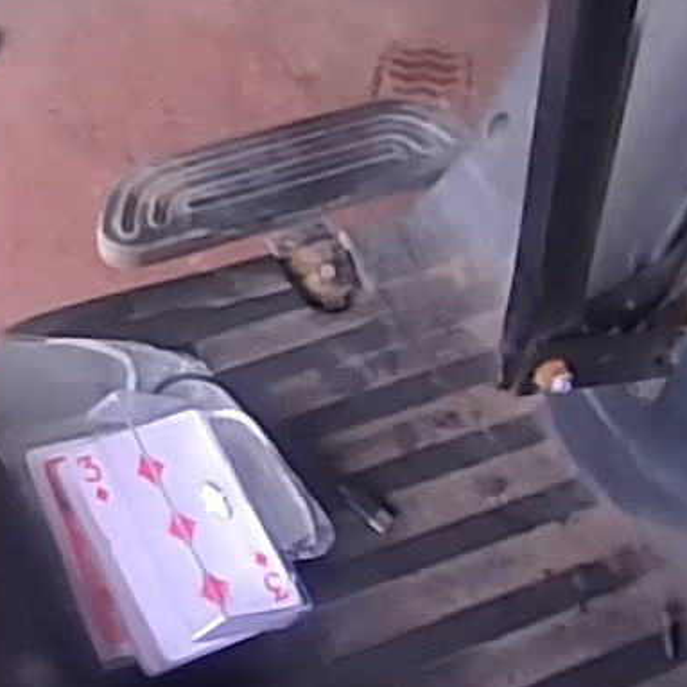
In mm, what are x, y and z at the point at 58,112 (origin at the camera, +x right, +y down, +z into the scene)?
(-249, -202, 1023)

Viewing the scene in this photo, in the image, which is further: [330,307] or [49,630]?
[330,307]

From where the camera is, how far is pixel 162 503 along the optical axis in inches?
17.10

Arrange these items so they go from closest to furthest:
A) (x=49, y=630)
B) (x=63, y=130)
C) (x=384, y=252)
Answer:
(x=49, y=630)
(x=384, y=252)
(x=63, y=130)

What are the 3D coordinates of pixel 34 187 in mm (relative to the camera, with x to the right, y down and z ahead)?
(-256, -130, 972)

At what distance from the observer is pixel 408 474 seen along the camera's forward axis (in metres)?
0.492

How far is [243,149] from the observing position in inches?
24.23

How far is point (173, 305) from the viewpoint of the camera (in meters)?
0.542

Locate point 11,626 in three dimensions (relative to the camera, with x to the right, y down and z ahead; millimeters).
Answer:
(-104, 89, 364)

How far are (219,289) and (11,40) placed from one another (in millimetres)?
623

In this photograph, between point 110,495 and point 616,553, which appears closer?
point 110,495

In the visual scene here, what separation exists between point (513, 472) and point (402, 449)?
4.7cm

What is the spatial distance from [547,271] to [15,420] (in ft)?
0.669

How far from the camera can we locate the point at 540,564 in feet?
1.551

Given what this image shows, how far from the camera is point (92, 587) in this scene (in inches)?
16.56

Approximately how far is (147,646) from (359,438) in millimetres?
139

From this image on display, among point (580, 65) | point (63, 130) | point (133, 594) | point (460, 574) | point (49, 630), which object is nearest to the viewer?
point (580, 65)

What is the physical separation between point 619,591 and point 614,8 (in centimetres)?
25.6

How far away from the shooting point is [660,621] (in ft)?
1.507

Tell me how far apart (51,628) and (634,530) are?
237 mm

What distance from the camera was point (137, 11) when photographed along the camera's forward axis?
3.613 ft

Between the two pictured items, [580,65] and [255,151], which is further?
[255,151]

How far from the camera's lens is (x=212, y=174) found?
59.7cm
